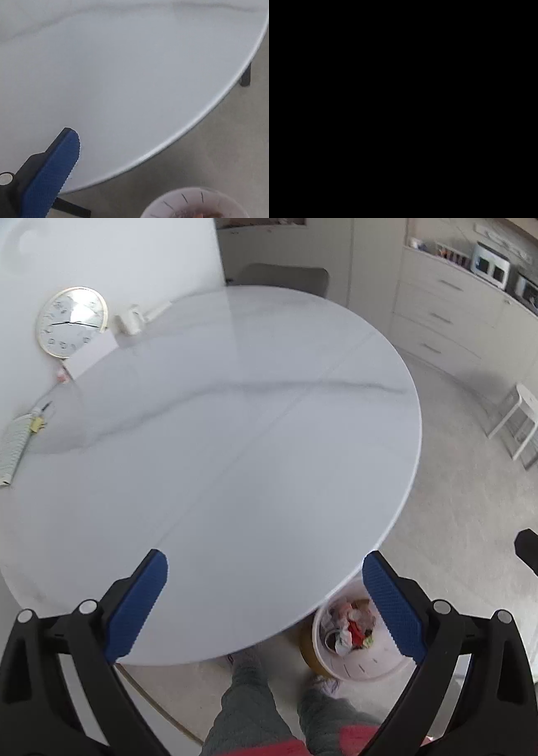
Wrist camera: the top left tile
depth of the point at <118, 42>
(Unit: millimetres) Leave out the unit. 450
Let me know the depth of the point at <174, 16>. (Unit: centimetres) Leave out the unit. 44.0
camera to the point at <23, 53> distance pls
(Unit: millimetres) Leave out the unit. 540
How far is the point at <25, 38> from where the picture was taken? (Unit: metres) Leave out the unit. 0.573
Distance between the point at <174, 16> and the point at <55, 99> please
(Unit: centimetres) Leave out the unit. 28.5
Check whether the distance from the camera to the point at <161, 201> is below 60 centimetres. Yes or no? yes
